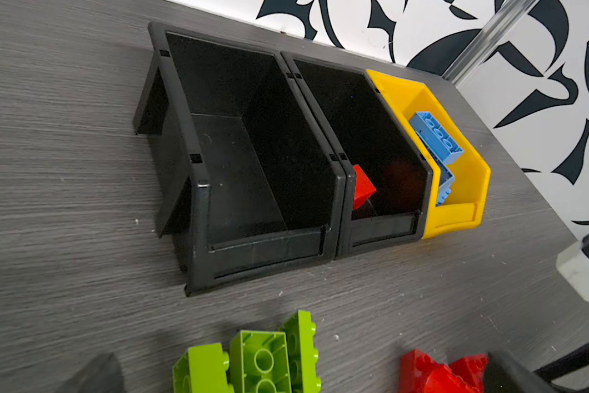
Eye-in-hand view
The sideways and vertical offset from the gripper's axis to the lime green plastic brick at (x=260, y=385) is 2.0 cm left and 12.0 cm down.
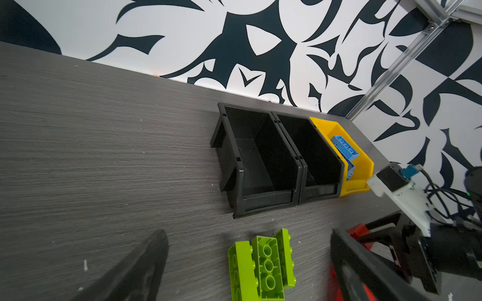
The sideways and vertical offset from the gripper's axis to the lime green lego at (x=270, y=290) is 2.9 cm right and 14.7 cm down.
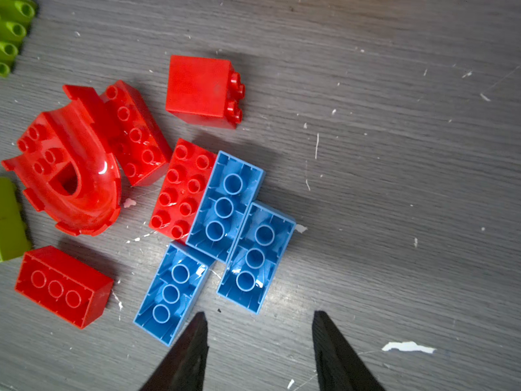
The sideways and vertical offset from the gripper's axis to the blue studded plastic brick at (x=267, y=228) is 0.0 cm right and 0.9 cm up.
